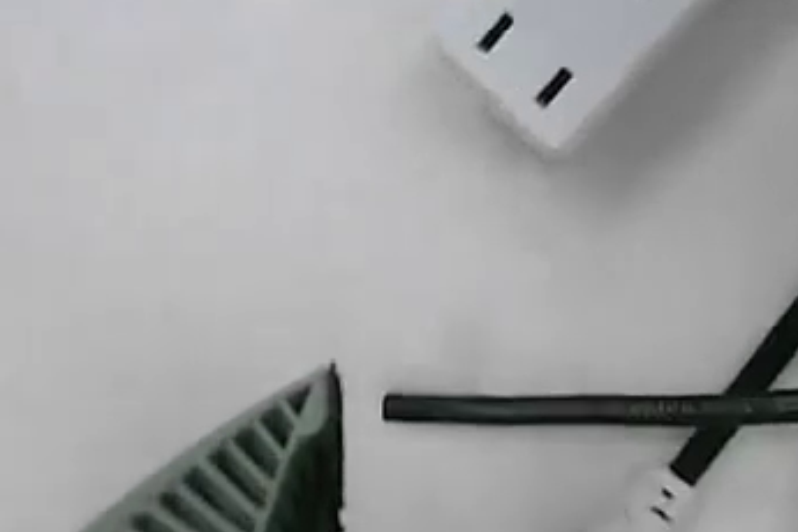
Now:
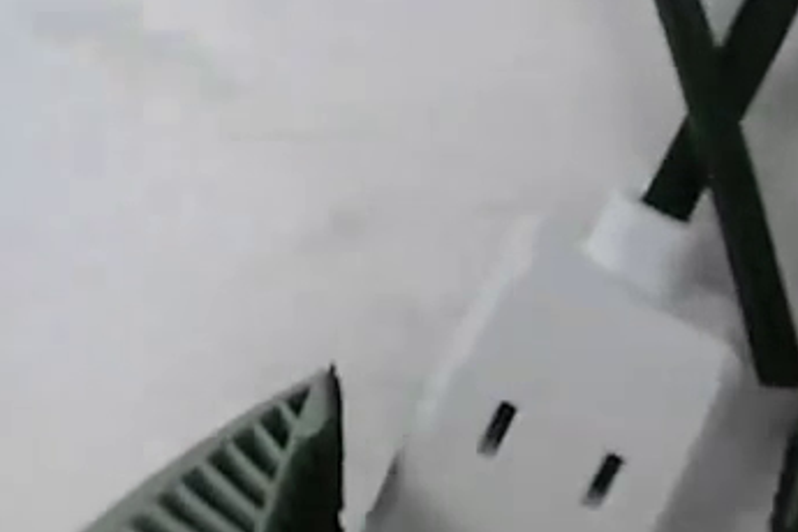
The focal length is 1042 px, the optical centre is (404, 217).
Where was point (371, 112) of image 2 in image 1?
out of view
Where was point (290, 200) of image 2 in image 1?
out of view
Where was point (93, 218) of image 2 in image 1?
out of view
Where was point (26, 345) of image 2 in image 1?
out of view
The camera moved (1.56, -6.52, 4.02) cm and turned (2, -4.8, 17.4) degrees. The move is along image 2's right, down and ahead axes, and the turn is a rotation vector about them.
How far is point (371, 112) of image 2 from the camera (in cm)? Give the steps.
Match in image 1: out of view, so can't triangulate
Depth ≈ 13.1 cm
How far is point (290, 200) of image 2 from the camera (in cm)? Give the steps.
Match in image 1: out of view, so can't triangulate
Depth ≈ 13.7 cm
